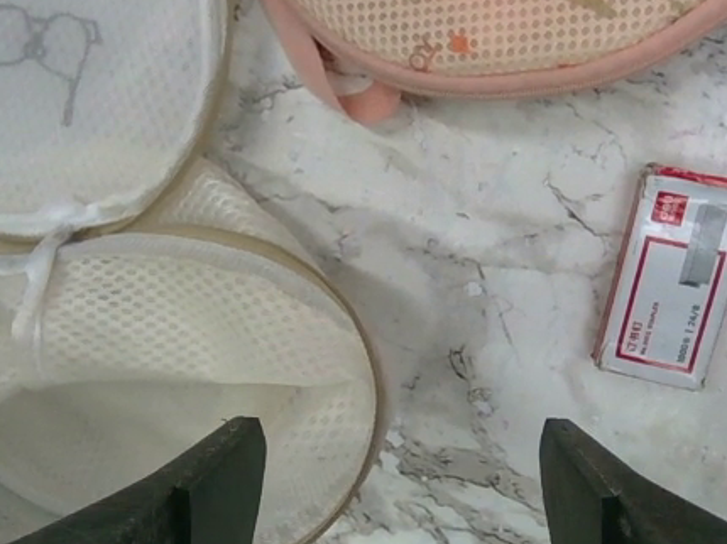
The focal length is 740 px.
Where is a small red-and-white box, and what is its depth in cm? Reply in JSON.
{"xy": [692, 218], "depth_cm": 23.9}
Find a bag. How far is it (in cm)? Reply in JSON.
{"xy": [469, 14], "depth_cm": 20.5}
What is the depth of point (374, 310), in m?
0.278
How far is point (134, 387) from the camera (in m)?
0.280
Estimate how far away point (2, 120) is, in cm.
27.0
